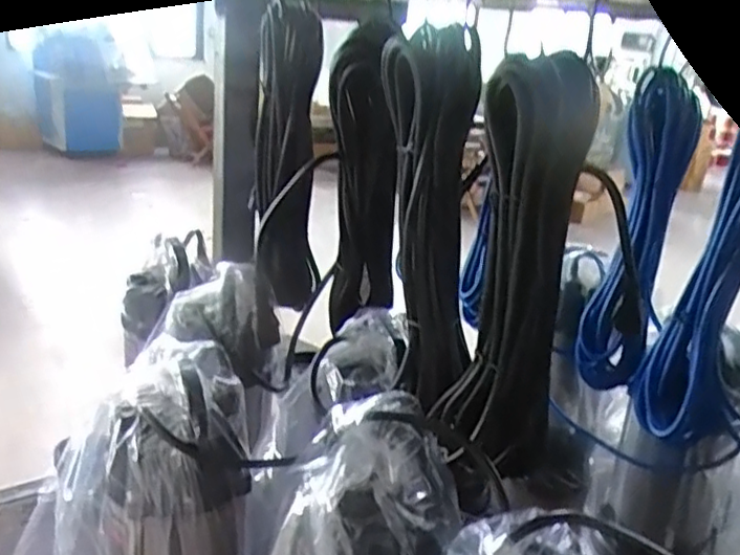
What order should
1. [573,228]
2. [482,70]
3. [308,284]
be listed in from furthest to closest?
[573,228]
[308,284]
[482,70]

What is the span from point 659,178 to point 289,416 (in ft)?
1.632

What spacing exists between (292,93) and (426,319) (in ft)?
1.051

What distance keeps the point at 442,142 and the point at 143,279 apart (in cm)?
49.5

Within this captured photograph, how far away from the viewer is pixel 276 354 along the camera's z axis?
82.8 centimetres

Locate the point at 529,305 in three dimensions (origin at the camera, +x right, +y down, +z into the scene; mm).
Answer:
(123, 21, 531)

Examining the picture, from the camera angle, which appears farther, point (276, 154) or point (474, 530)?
point (276, 154)

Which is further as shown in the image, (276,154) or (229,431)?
(276,154)

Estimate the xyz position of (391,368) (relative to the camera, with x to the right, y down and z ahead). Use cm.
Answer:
(2.2, 9.2, 69.8)

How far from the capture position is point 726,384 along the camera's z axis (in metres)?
0.787

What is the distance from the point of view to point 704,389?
2.404ft

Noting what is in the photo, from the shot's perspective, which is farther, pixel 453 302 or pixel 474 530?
pixel 453 302

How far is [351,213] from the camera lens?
28.67 inches

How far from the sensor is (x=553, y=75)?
18.17 inches

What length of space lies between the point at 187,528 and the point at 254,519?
164 millimetres

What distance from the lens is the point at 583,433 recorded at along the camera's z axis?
42.39 inches

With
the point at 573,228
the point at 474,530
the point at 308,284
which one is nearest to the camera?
the point at 474,530

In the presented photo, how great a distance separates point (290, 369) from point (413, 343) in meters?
0.239

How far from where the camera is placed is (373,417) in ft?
1.716

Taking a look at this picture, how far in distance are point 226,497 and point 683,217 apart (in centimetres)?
92.8

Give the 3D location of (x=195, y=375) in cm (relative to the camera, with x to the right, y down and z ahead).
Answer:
(-14.7, 8.3, 58.1)

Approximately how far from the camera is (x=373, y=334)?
734mm

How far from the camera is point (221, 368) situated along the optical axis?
633mm
